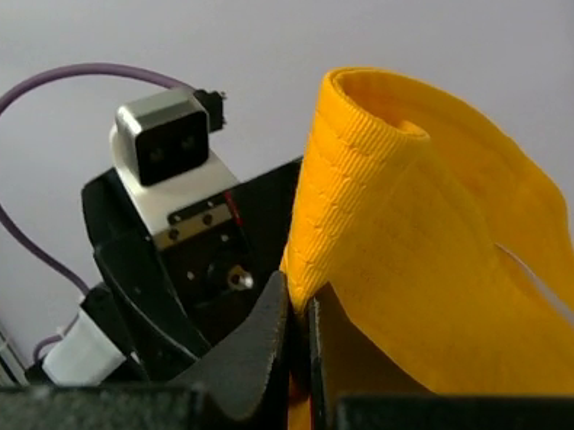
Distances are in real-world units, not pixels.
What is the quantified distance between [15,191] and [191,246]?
62.6 cm

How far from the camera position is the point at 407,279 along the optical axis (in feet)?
0.47

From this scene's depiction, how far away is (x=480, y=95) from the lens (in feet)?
2.85

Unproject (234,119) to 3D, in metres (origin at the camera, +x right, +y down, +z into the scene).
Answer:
(-0.075, -0.139, 0.832)

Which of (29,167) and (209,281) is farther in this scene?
(29,167)

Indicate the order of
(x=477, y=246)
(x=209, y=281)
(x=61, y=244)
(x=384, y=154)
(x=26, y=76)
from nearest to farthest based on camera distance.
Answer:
(x=384, y=154) → (x=477, y=246) → (x=209, y=281) → (x=26, y=76) → (x=61, y=244)

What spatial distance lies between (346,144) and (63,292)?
2.858ft

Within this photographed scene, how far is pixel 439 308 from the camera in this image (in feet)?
0.49

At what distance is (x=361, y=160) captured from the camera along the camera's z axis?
0.402ft

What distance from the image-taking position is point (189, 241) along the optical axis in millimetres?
309

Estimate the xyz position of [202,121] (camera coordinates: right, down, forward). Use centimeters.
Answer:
(-4.4, -4.9, 30.1)

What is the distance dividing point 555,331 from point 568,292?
0.02 metres

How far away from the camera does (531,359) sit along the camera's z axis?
0.16 meters

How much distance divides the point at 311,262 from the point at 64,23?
0.74m

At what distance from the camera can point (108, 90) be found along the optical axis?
0.79 metres

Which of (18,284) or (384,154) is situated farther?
(18,284)

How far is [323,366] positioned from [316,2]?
2.521 ft

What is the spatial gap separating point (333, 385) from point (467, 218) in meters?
0.09

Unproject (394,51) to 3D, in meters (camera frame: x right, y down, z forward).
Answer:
(0.158, -0.239, 0.823)

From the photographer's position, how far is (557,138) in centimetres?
91.9

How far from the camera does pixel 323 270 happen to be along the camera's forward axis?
0.413ft

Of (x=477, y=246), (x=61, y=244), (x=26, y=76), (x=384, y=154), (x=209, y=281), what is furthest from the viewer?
(x=61, y=244)

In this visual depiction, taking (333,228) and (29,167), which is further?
(29,167)
